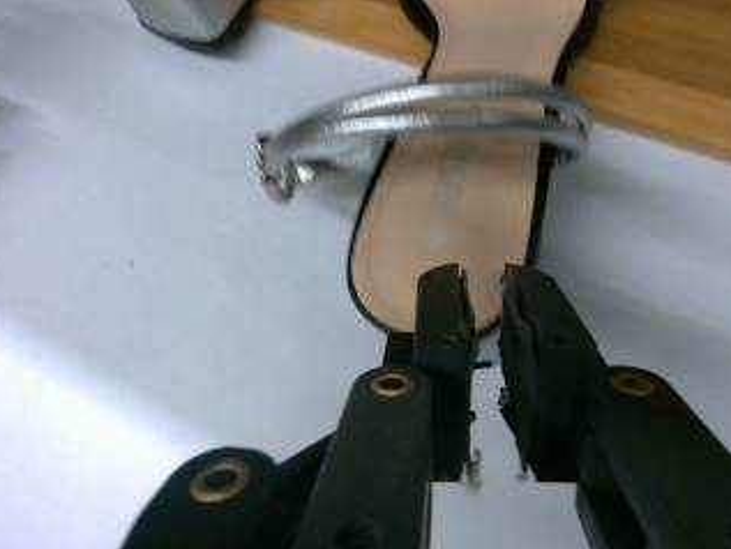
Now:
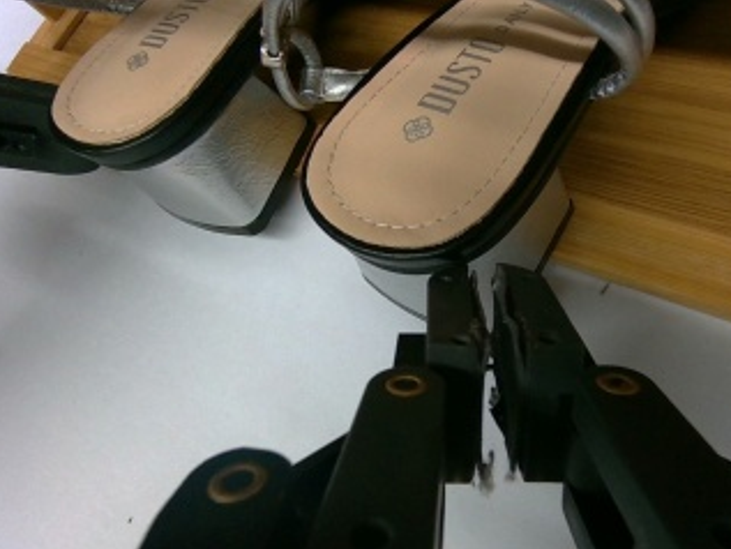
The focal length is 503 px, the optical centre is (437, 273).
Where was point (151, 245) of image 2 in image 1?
[139, 75]
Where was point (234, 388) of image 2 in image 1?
[212, 174]
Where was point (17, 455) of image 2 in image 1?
[19, 233]
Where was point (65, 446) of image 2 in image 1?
[64, 223]
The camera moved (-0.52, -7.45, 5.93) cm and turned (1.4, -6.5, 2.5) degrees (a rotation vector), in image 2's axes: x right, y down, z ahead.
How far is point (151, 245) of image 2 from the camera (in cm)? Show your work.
Match in image 1: (139, 75)
Lens distortion: small
Corrected for the turn = (139, 75) rotated by (-1.4, 6.5, -2.5) degrees = (206, 111)
Disparity in y = 111 − 245 = -134 px
Pixels from centre = 111 − 273 = -162 px
Depth = (focal length × move down − pixels from centre × move ahead) / disparity = (503 × (-7.45) − (-162) × 5.93) / (-134) = (-3747.35 − (-960.66)) / (-134) = -2786.69 / (-134) = 20.8 cm
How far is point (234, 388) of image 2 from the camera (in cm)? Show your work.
Match in image 1: (212, 174)
Lens distortion: small
Corrected for the turn = (212, 174) rotated by (-1.4, 6.5, -2.5) degrees = (275, 199)
Disparity in y = 199 − 388 = -189 px
Pixels from centre = 199 − 273 = -74 px
Depth = (focal length × move down − pixels from centre × move ahead) / disparity = (503 × (-7.45) − (-74) × 5.93) / (-189) = (-3747.35 − (-438.82)) / (-189) = -3308.53 / (-189) = 17.5 cm
